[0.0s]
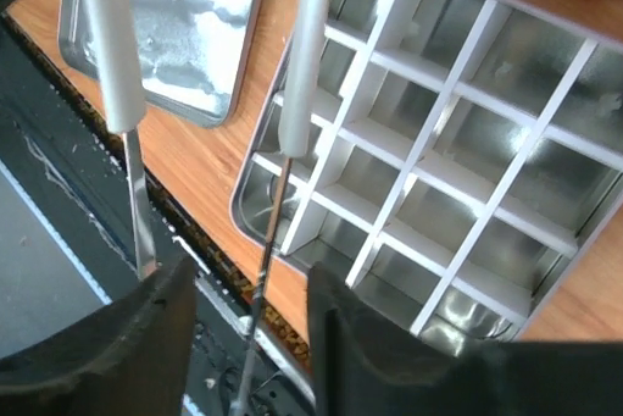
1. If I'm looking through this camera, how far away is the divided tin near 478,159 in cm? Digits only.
30.0
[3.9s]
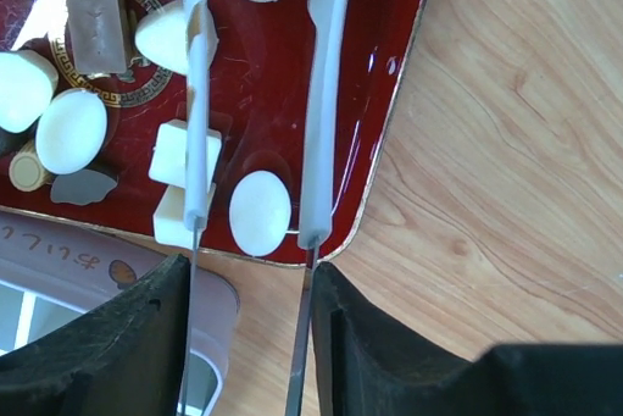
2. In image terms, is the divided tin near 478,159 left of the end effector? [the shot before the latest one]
No
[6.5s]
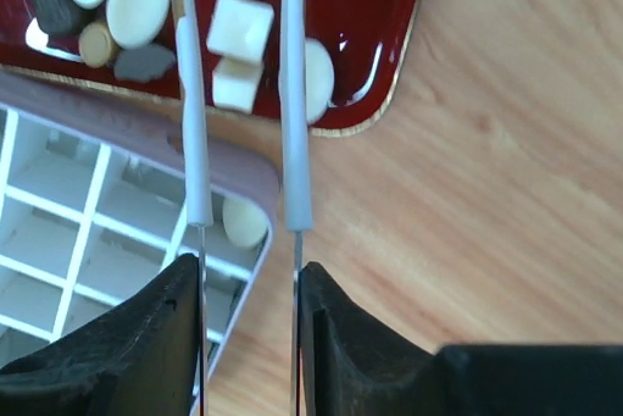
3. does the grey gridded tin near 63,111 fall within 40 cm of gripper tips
Yes
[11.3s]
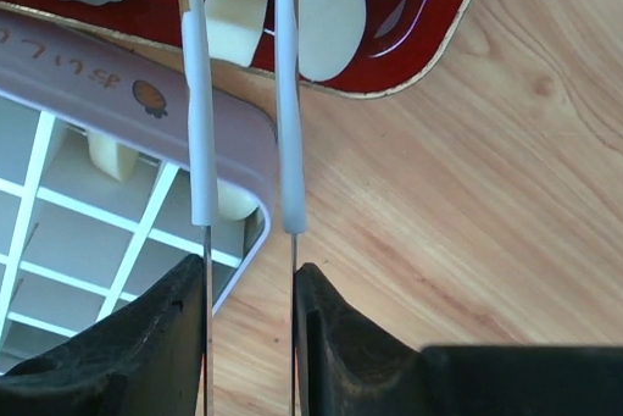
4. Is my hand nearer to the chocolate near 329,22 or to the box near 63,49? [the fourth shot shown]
chocolate
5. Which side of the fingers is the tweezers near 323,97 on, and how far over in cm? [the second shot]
2.1 right
